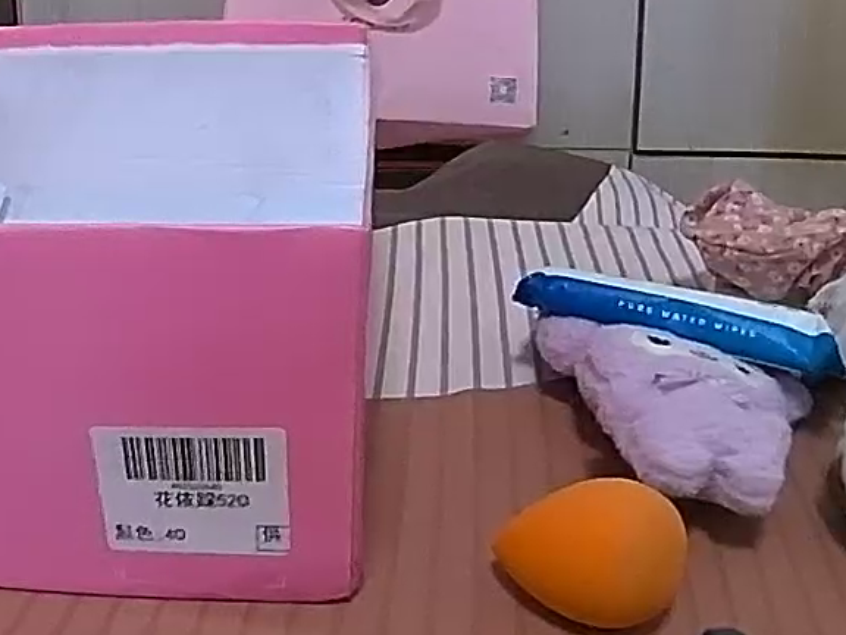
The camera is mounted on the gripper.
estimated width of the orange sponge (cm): 4.3
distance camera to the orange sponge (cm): 27.5
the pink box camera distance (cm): 27.0
